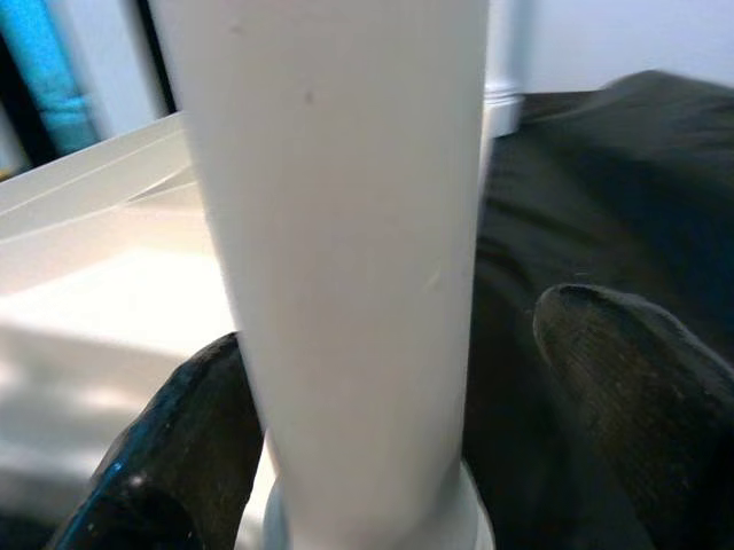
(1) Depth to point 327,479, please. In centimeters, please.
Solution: Around 7.9 centimeters
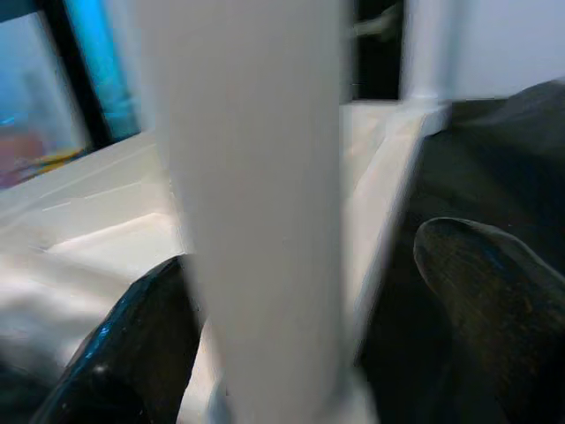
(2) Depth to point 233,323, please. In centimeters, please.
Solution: Around 7.6 centimeters
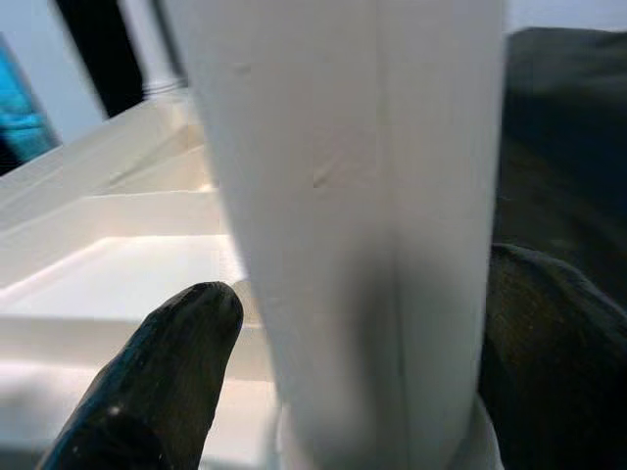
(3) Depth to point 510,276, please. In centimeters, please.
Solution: Around 7.5 centimeters
